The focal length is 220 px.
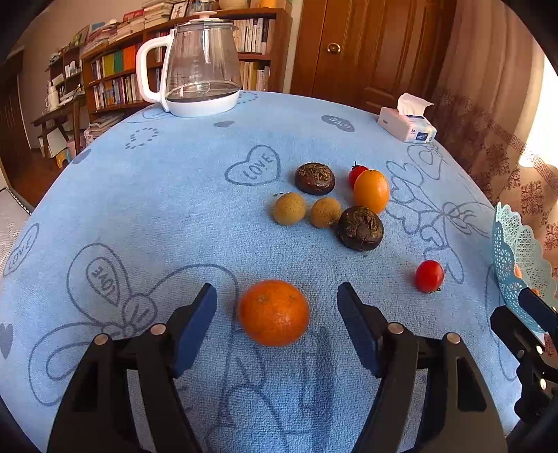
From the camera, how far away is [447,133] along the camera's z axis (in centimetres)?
67.1

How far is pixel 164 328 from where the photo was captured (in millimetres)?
70

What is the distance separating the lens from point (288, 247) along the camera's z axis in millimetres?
166

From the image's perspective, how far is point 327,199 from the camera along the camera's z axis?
177 mm

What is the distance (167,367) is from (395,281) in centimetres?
16.7

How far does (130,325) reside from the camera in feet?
0.346

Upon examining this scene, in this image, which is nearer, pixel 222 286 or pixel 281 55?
pixel 222 286

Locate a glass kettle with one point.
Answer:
(197, 69)

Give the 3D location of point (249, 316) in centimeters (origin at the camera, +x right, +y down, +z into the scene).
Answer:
(-1.4, 4.4, 10.3)

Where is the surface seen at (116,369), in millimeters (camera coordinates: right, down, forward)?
(-59, 52, 50)

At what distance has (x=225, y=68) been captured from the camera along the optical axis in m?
0.301

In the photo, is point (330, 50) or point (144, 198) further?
point (330, 50)

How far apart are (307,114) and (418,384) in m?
0.427

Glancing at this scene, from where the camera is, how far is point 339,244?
17.5 centimetres

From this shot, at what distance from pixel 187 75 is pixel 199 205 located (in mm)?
280

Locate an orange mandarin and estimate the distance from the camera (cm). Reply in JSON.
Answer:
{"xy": [273, 311], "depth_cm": 10.1}

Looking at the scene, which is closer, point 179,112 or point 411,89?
point 179,112

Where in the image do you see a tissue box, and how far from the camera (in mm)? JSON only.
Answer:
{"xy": [406, 123], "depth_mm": 340}

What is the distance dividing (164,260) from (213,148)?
16.1cm

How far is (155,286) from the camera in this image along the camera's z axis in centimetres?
12.9

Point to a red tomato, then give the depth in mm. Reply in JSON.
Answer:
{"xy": [429, 276], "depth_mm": 138}
